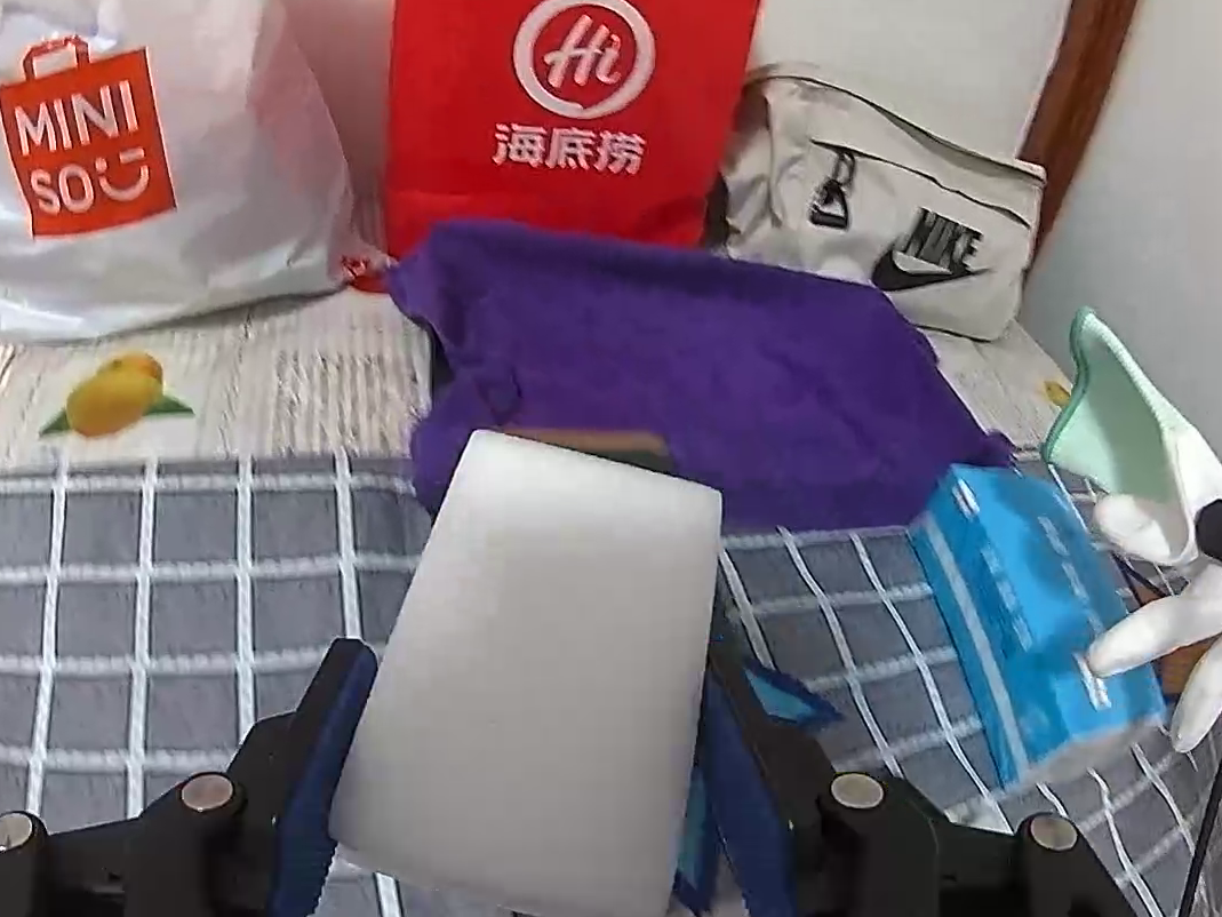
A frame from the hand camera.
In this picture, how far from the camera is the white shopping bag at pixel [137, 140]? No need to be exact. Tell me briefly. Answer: Estimated at 27 cm.
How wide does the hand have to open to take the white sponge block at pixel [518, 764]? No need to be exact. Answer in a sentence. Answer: It's about 5 cm across.
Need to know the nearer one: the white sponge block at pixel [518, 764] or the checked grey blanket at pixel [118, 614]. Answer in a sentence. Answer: It's the white sponge block.
